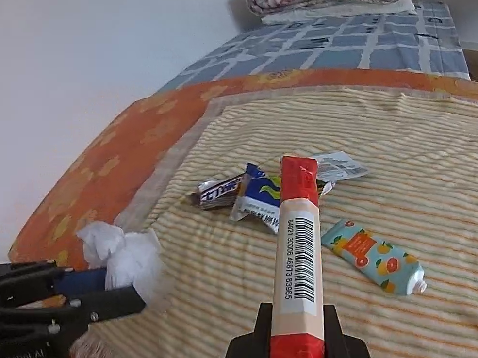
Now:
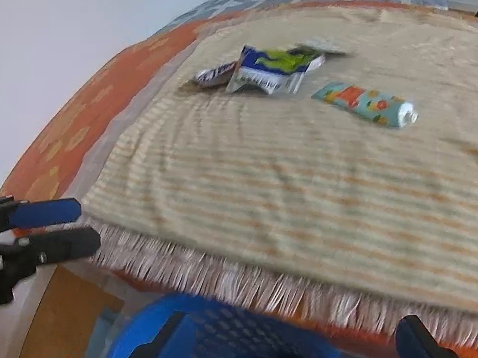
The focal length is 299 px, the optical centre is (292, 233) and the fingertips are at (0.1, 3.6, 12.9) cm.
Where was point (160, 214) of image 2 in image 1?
out of view
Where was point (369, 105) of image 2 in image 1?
[378, 265]
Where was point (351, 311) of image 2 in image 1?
out of view
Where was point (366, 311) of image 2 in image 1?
out of view
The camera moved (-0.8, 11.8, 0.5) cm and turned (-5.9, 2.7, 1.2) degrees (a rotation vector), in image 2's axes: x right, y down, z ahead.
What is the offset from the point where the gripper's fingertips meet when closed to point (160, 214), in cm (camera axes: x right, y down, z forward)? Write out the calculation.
Same point in image 1: out of view, so can't triangulate
Estimated depth ≈ 24.1 cm
Right of the camera ≈ -11.4 cm
Down from the camera ≈ -1.7 cm
Offset = (right, down, depth) - fingertips = (-11.4, -1.7, 24.1) - (0.1, 3.6, 12.9) = (-11.5, -5.3, 11.2) cm
Would closing now pinch that exact spot? no
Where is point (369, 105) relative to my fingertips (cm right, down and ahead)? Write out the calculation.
Same point in image 1: (378, 265)
Lens distortion: too large to triangulate
Estimated depth ≈ 25.1 cm
Right of the camera ≈ 7.1 cm
Down from the camera ≈ -11.8 cm
Offset = (right, down, depth) - fingertips = (7.1, -11.8, 25.1) - (0.1, 3.6, 12.9) = (7.0, -15.4, 12.2) cm
Would closing now pinch that exact spot? no
